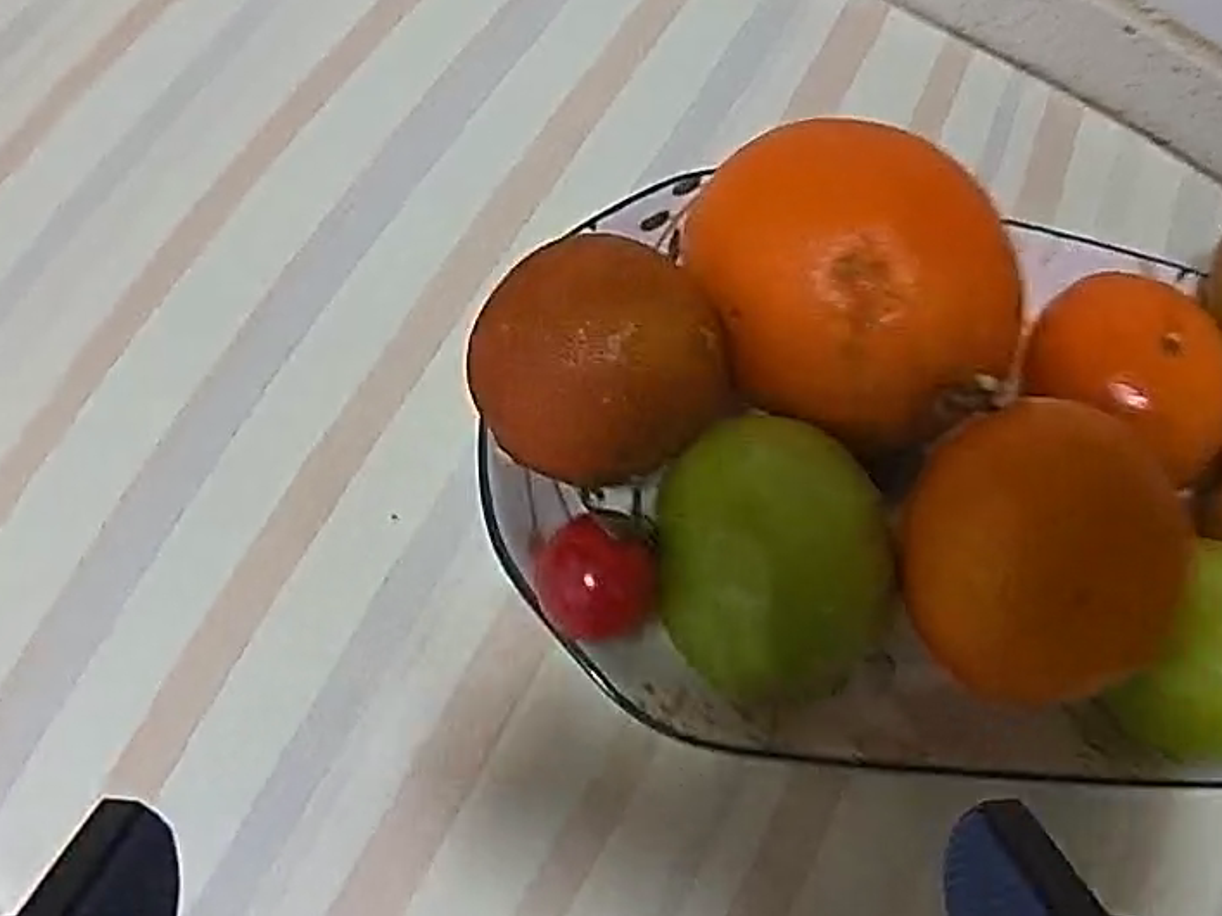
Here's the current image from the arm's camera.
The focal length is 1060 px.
Moving the striped cloth at 6,451 over to the largest orange at 851,256 requires a horizontal shift in the frame to the right.
To bring the fruit plate at 897,716 to the horizontal middle of the image, push it to the left.
The small red tomato at 591,567 is placed, relative to the striped cloth at 6,451, to the right in this shot.
